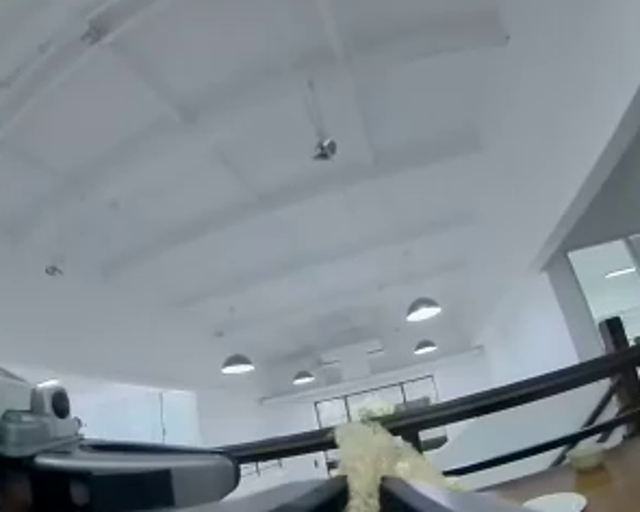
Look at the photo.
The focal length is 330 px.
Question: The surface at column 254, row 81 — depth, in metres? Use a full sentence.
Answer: Relative to the camera, the surface at column 254, row 81 sits at a depth of 2.722 metres.

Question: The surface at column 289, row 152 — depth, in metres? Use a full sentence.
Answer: Relative to the camera, the surface at column 289, row 152 sits at a depth of 3.471 metres.

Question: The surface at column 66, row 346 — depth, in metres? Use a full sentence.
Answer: Relative to the camera, the surface at column 66, row 346 sits at a depth of 3.798 metres.

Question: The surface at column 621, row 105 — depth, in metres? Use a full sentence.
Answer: Relative to the camera, the surface at column 621, row 105 sits at a depth of 1.341 metres.

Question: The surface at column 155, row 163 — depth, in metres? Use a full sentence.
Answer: Relative to the camera, the surface at column 155, row 163 sits at a depth of 3.250 metres.

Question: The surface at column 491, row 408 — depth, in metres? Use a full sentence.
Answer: Relative to the camera, the surface at column 491, row 408 sits at a depth of 0.895 metres.

